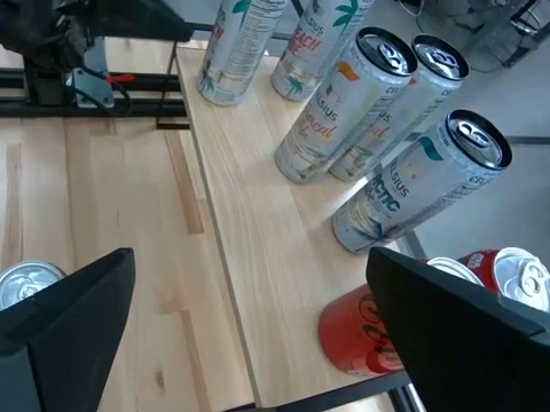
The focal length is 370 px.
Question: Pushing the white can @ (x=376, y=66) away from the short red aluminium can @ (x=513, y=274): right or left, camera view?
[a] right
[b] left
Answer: b

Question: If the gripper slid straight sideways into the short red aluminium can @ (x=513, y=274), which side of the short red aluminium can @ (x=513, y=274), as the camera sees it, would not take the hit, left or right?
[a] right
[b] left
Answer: a

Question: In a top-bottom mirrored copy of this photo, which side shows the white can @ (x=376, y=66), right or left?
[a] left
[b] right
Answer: b

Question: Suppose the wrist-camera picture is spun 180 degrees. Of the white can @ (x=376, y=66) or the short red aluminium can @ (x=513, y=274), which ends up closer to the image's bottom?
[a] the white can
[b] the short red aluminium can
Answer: a

